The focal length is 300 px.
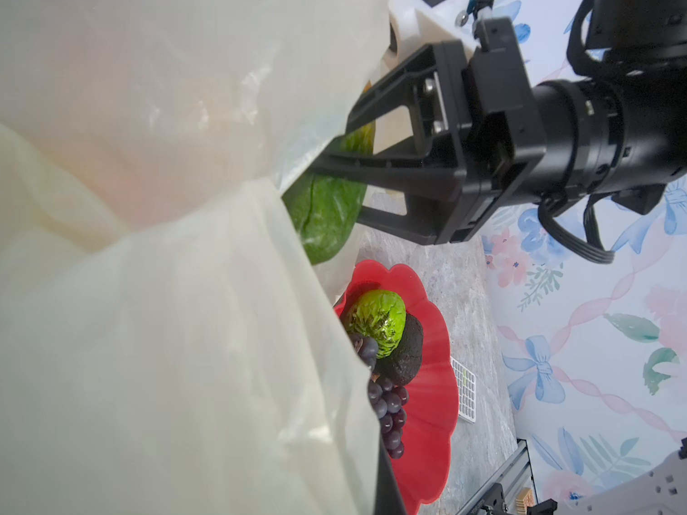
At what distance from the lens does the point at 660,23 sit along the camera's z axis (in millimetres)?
123

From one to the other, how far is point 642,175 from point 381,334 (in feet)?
0.722

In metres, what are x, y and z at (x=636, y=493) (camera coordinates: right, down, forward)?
(0.300, 0.226, 0.277)

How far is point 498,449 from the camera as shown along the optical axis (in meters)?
0.565

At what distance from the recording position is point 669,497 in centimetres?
25.1

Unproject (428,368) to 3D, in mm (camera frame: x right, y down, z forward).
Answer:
(117, 144, 405)

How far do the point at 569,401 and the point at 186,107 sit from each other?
2.752 ft

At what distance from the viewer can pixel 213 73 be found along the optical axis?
7.0cm

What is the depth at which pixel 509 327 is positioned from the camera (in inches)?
29.03

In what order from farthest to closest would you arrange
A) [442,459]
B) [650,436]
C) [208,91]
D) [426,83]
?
[650,436] > [442,459] > [426,83] > [208,91]

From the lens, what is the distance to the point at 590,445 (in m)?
0.587

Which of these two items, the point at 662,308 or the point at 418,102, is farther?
the point at 662,308

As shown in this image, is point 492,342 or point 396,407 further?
point 492,342

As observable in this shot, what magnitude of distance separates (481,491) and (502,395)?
0.217m

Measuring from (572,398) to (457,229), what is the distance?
688 millimetres

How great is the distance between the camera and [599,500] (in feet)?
1.019

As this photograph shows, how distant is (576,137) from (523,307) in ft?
2.275

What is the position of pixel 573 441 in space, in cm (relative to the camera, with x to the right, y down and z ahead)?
(50.4, 37.6, 60.8)

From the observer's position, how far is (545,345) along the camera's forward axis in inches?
26.55

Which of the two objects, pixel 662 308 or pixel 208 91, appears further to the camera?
pixel 662 308

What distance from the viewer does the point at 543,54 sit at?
617mm

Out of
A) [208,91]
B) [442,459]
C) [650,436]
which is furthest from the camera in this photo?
[650,436]
